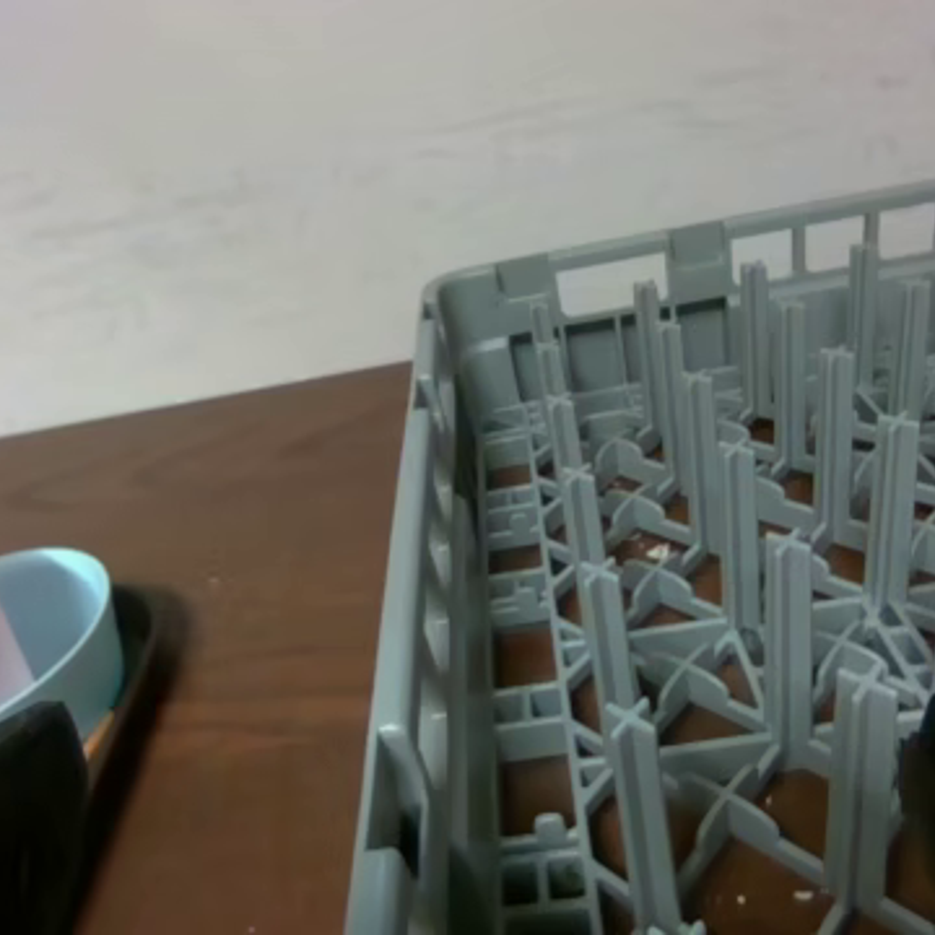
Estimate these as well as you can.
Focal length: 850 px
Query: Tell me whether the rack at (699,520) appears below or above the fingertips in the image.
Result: above
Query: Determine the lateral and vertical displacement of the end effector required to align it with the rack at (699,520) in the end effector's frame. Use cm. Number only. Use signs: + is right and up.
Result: [9.0, -9.8]
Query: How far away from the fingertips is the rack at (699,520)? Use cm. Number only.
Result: 27.5
